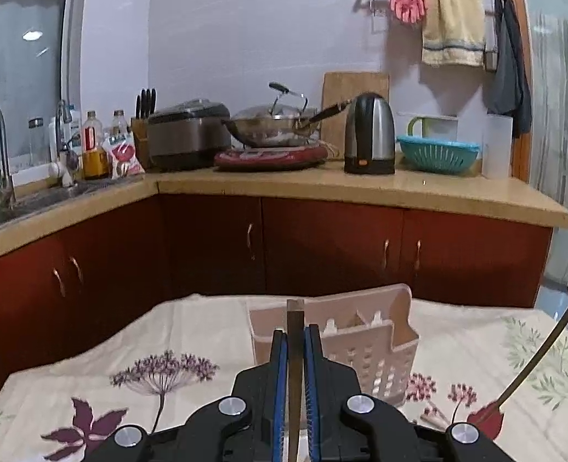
**How far is pixel (291, 44) from where the picture was taken, in mm?**
1259 mm

**What distance separates pixel (235, 174) from the camera, in mm?**
957 mm

**Work out how far pixel (270, 290) is from the camera's viewpoint. Use mm.**
940 mm

